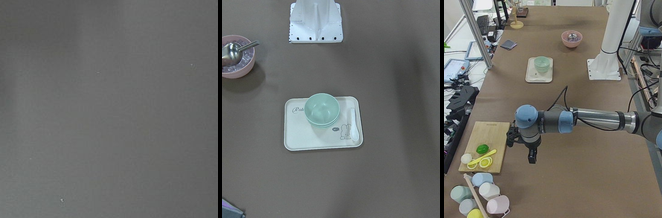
How far is the surface at x=60, y=92 from the surface at x=171, y=204, in centimeters? Answer: about 17.0 cm
Length of the straight line joining the surface at x=190, y=137 and the surface at x=164, y=105, in centimeters? Answer: about 4.5 cm
Kindly provide the distance between the surface at x=213, y=130 and the surface at x=49, y=176. Give it in centimeters. Answer: about 18.3 cm
Let me know the depth of the surface at x=164, y=105. Give it in centimeters. Answer: about 37.3 cm
